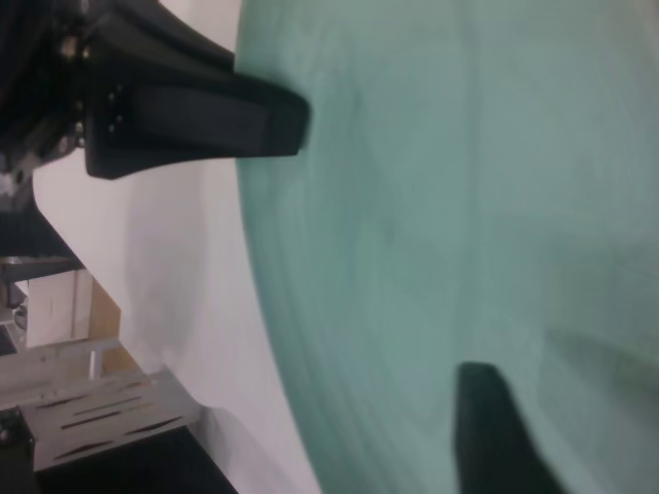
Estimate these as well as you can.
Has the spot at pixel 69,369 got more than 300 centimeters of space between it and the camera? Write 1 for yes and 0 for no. 0
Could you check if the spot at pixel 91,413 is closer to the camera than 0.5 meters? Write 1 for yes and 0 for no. 0
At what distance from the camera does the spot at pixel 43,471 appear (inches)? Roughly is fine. 43 inches
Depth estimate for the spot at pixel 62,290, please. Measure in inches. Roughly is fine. 109 inches
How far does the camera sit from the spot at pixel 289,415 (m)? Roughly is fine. 0.37 meters
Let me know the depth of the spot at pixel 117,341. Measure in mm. 1549 millimeters
